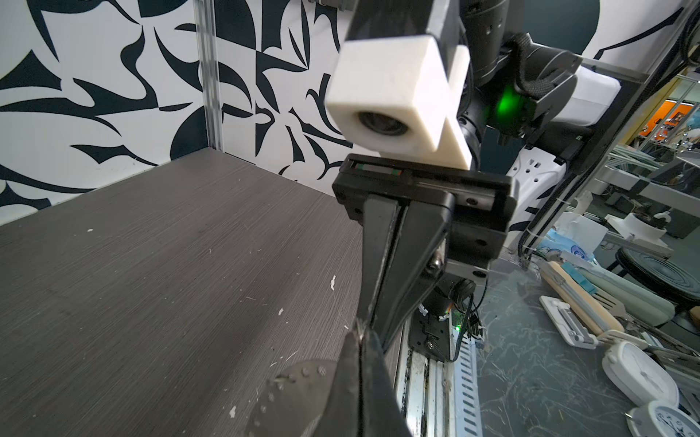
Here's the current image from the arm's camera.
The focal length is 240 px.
is the camera less than 100 cm away from the point at column 202, row 155 yes
Which is at a greater distance from the camera, the point at column 141, row 327 or the point at column 136, row 414? Tell me briefly. The point at column 141, row 327 is further.
Let me know whether the point at column 387, row 349 is farther from the camera than 29 cm. no
How far away from the viewer does the point at column 70, row 248 sit in cm? Tell me briefly. 41.8 cm.
